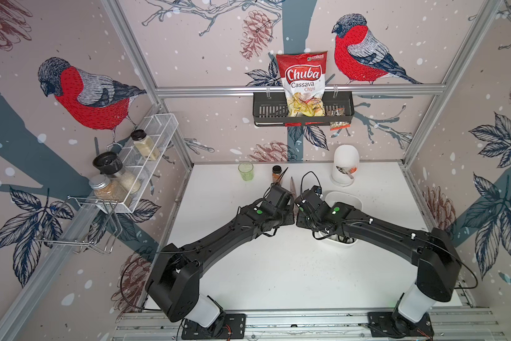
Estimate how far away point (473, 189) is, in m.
0.823
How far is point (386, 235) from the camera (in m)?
0.506
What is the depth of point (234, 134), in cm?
115.3
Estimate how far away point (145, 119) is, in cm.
90.0
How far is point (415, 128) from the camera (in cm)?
114.7
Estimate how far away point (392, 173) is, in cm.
120.9
